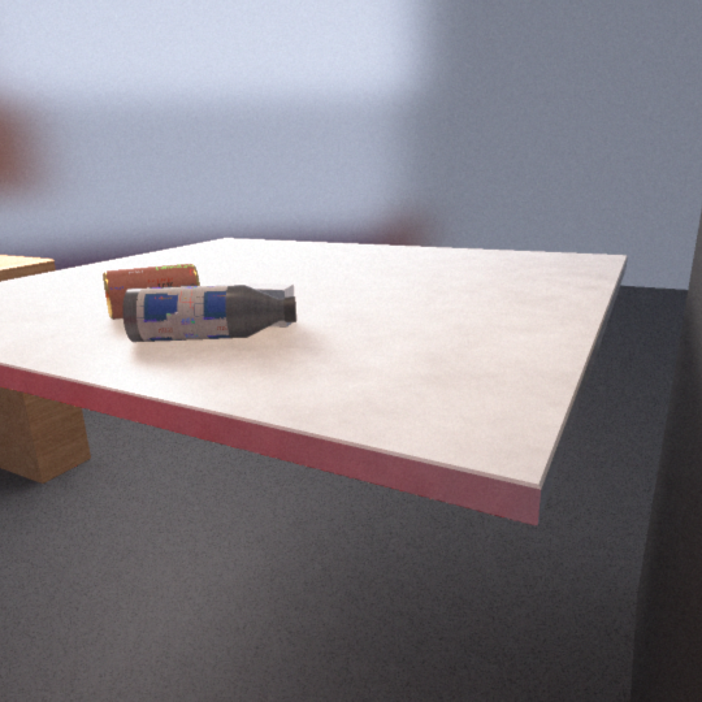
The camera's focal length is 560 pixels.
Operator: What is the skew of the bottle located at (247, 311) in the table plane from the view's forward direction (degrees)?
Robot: 87
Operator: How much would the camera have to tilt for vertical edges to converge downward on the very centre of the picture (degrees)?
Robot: 72
